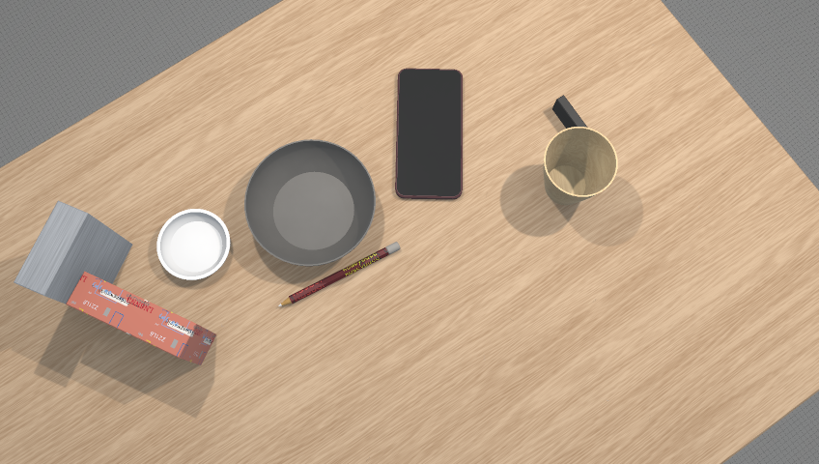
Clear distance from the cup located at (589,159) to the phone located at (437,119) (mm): 88
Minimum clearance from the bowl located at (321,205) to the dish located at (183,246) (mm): 29
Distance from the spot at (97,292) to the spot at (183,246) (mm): 119
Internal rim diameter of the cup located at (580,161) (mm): 71
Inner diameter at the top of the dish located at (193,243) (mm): 70
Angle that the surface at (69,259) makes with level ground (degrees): 89
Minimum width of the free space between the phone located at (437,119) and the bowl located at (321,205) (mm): 32
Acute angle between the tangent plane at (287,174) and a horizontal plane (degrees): 42
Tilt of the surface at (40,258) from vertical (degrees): 90
